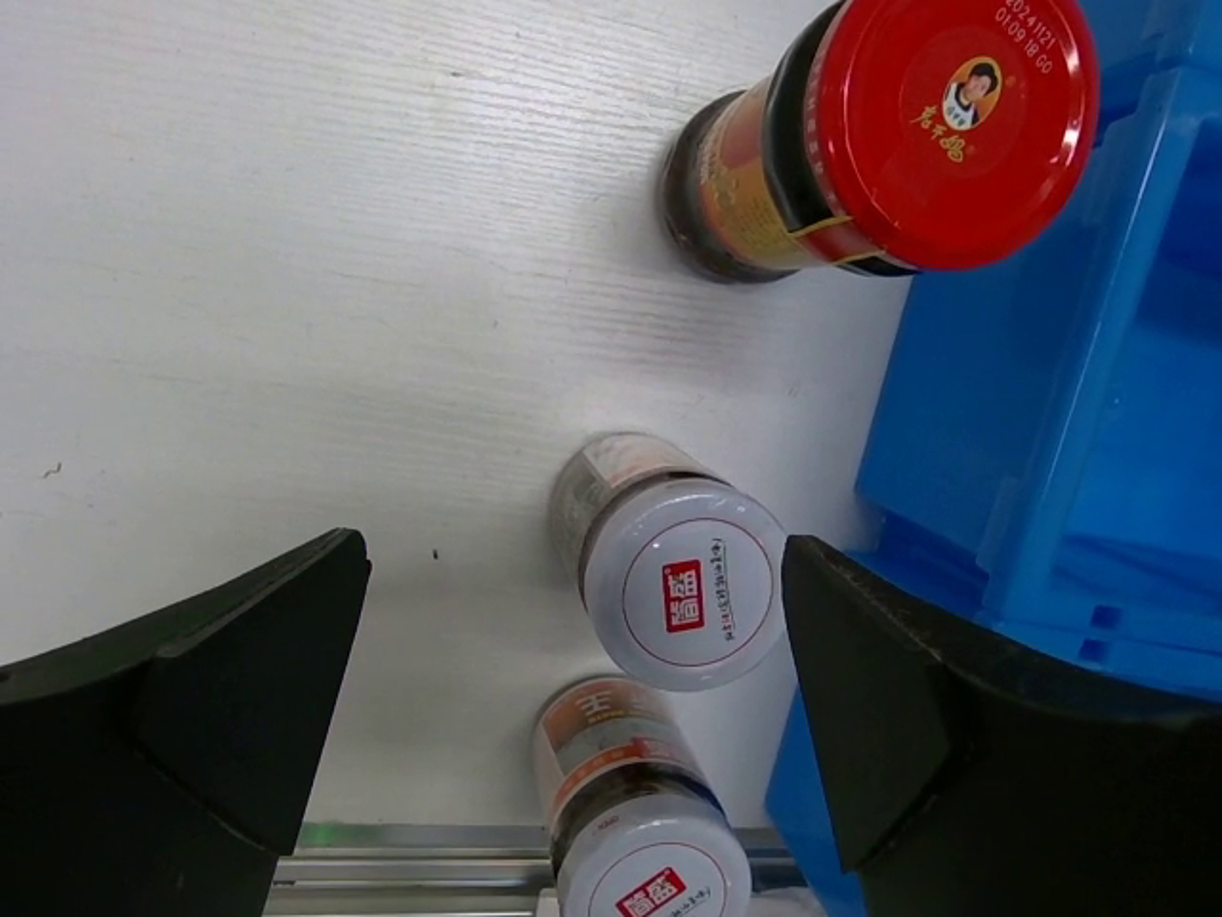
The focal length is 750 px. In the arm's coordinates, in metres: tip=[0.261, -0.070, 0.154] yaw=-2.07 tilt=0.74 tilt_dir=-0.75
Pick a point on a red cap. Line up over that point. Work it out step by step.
Red cap: pixel (951, 106)
Spot straight below the gripper: (504, 448)
Gap right in the picture ~ 0.082 m
Gap up in the picture ~ 0.089 m
Picture right, in the arm's axes = (cos(yaw), sin(yaw)) = (cos(-2.07), sin(-2.07)) = (-0.479, -0.878)
Picture up, in the arm's axes = (-sin(yaw), cos(yaw)) = (0.878, -0.479)
Move = gap right * picture right + gap up * picture up = 0.082 * (-0.479, -0.878) + 0.089 * (0.878, -0.479) = (0.039, -0.115) m
Target = tip + move = (0.261, -0.070) + (0.039, -0.115) = (0.300, -0.185) m
Length of the move = sqrt(0.039**2 + (-0.115)**2) = 0.121 m
Lined up to begin with (within 0.02 m)? 0.121 >= 0.02, so no
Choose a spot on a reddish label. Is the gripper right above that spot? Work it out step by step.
Reddish label: pixel (680, 577)
Spot straight below the gripper: (504, 448)
Gap right in the picture ~ 0.039 m
Gap up in the picture ~ -0.024 m
Picture right, in the arm's axes = (cos(yaw), sin(yaw)) = (cos(-2.07), sin(-2.07)) = (-0.479, -0.878)
Picture up, in the arm's axes = (-sin(yaw), cos(yaw)) = (0.878, -0.479)
Move = gap right * picture right + gap up * picture up = 0.039 * (-0.479, -0.878) + (-0.024) * (0.878, -0.479) = (-0.040, -0.023) m
Target = tip + move = (0.261, -0.070) + (-0.040, -0.023) = (0.221, -0.093) m
Length of the move = sqrt((-0.040)**2 + (-0.023)**2) = 0.046 m
Lined up (within 0.02 m)? 0.046 >= 0.02, so no
